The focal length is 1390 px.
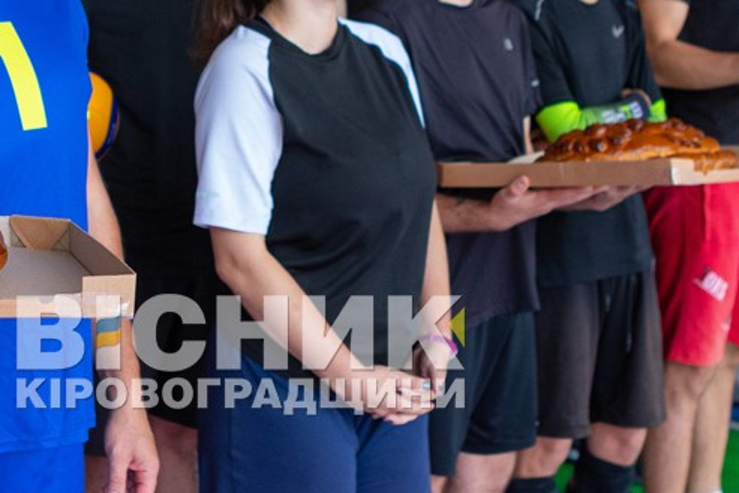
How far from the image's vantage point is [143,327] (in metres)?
3.29

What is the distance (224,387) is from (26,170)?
0.63 metres

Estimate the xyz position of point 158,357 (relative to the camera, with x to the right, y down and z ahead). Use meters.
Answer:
(-0.50, 0.26, 3.31)

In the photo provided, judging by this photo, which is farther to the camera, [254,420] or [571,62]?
[571,62]

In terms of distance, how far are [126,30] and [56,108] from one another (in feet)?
3.92

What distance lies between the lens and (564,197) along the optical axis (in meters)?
2.94

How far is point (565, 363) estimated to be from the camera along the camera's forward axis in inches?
131

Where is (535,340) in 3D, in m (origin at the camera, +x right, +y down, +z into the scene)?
(0.38, 0.22, 3.29)

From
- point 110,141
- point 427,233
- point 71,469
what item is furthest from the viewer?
point 110,141

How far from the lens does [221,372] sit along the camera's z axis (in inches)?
100

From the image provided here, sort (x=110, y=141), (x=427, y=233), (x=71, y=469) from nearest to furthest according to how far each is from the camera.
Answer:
(x=71, y=469) < (x=427, y=233) < (x=110, y=141)

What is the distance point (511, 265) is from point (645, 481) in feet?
3.63

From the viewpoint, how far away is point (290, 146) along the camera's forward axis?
2.45 m

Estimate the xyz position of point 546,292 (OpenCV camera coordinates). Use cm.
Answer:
(41, 10, 329)

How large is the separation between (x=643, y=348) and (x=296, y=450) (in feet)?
4.03

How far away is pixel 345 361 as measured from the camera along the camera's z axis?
246 cm

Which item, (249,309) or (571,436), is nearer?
(249,309)

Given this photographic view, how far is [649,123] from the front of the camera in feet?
10.1

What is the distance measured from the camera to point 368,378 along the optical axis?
246 centimetres

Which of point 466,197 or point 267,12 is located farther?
point 466,197

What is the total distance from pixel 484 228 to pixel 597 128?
326 millimetres

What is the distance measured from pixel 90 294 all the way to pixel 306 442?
3.00ft

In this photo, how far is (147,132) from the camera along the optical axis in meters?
3.30
